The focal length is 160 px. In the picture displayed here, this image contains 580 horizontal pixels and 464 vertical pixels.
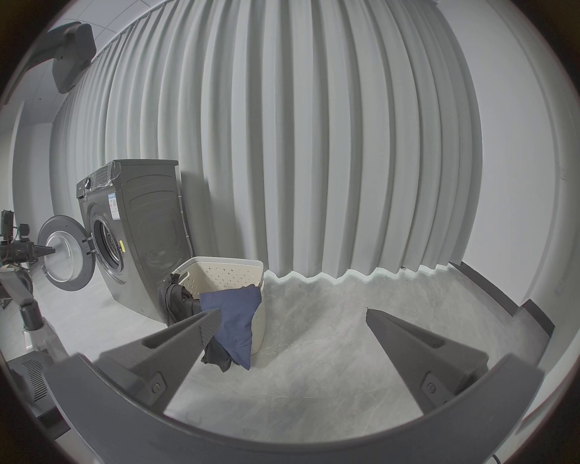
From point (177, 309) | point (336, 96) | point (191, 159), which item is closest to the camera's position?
point (177, 309)

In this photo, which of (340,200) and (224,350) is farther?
(340,200)

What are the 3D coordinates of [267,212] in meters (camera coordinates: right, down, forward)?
(-0.143, -0.122, 0.980)

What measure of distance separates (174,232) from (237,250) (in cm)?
45.8

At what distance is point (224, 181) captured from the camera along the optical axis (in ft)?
3.027

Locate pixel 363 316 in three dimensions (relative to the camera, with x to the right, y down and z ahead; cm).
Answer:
(39.9, 46.6, 74.5)

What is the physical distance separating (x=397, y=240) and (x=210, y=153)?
1.357 metres

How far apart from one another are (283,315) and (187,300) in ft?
1.694

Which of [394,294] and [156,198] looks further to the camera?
[394,294]

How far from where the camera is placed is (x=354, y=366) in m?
0.493

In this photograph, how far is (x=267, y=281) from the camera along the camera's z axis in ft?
3.553

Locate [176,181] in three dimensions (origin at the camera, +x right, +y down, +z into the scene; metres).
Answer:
(-0.664, -0.296, 0.770)

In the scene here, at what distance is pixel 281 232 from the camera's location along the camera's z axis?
3.184ft

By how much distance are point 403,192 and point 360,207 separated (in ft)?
1.024

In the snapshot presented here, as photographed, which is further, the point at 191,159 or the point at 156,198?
the point at 191,159

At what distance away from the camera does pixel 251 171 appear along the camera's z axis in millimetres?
859

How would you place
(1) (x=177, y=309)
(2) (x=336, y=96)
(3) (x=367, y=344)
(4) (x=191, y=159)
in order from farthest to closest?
(4) (x=191, y=159) > (2) (x=336, y=96) > (3) (x=367, y=344) > (1) (x=177, y=309)

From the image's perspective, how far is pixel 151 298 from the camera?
0.569m

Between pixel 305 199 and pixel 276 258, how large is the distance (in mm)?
434

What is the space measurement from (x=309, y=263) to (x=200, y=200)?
0.854 m

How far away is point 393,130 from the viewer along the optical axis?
740 millimetres

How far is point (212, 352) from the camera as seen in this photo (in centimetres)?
48.4

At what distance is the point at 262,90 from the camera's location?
0.722m
